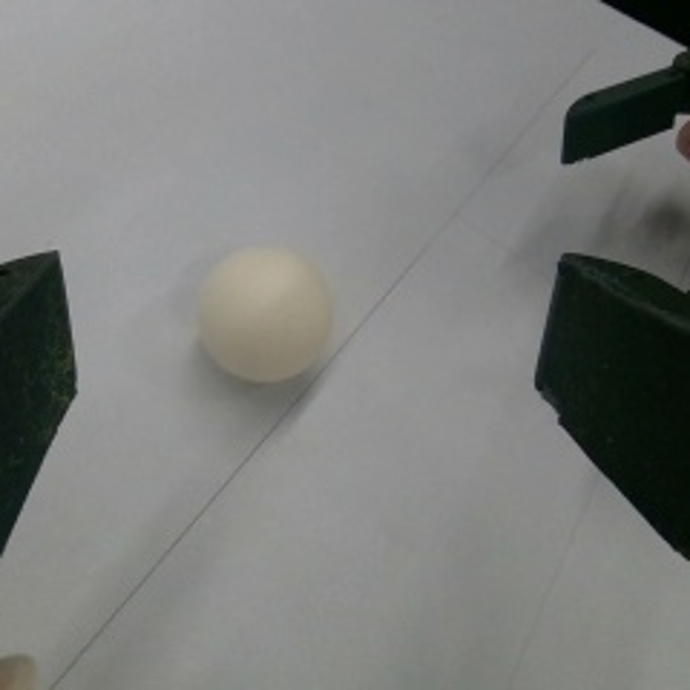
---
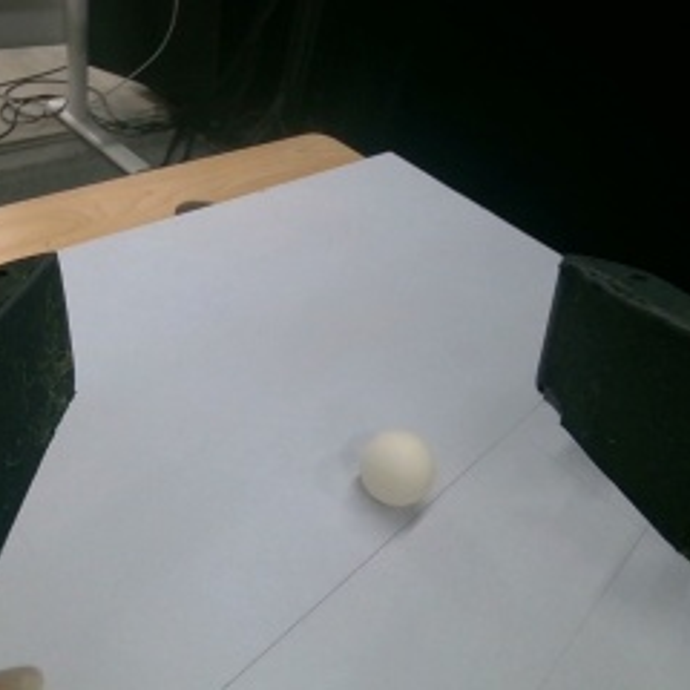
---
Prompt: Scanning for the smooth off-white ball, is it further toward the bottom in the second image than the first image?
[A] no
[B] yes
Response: B

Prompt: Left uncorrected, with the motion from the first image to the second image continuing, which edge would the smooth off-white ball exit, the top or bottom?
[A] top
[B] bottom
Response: B

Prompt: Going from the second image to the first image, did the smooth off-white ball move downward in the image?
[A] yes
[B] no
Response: B

